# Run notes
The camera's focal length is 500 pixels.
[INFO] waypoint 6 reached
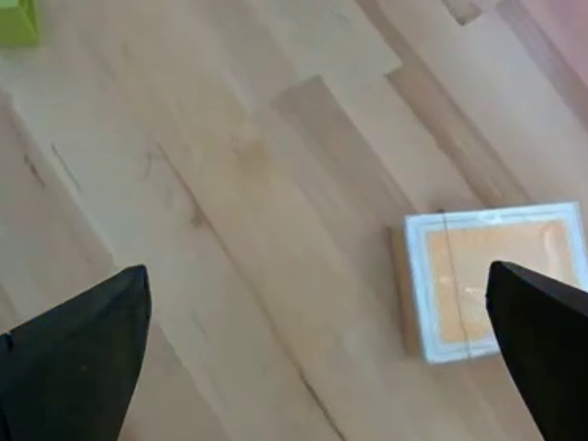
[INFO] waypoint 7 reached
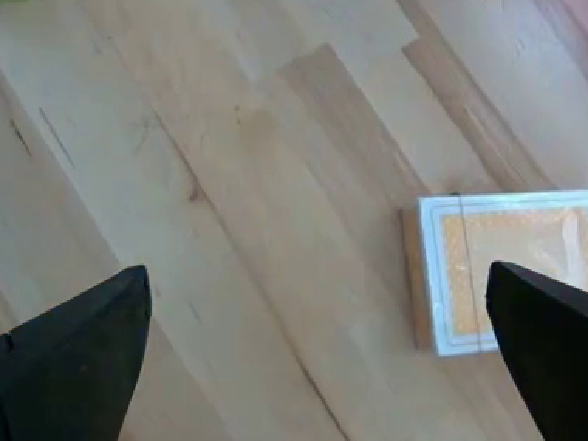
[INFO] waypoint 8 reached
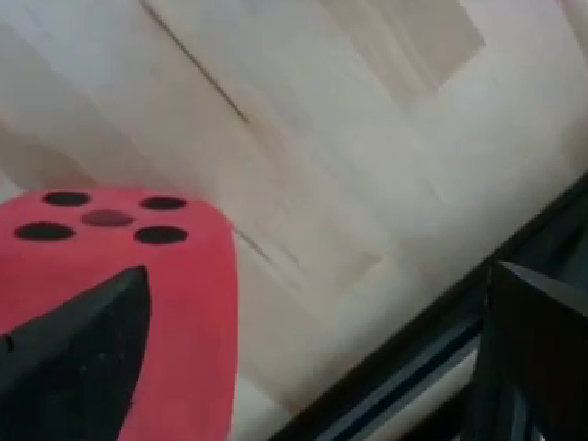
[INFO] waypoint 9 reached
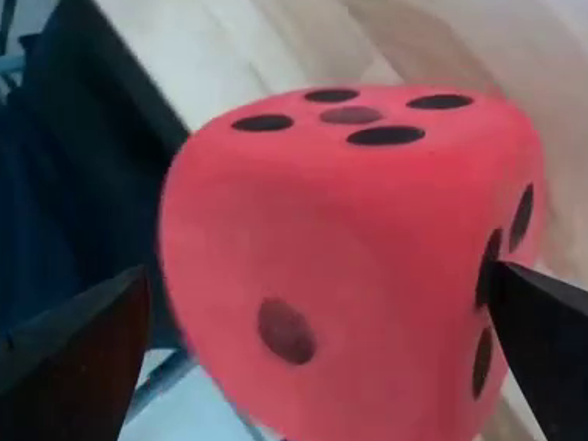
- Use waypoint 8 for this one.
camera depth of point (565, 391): 3.3in.
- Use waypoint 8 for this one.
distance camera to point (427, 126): 8.5in.
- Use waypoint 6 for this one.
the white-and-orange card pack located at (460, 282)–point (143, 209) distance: 5.9in.
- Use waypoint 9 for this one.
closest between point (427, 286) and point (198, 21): Point (427, 286).
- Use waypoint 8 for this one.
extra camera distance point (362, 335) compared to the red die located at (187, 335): 4.2in.
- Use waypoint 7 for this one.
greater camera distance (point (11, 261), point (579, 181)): Point (579, 181).
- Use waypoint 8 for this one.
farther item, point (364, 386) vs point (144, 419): Point (364, 386).
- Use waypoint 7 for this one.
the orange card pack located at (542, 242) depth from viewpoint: 8.8in.
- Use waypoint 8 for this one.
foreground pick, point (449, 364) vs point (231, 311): Point (231, 311).
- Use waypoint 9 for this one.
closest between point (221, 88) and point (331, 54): Point (331, 54).
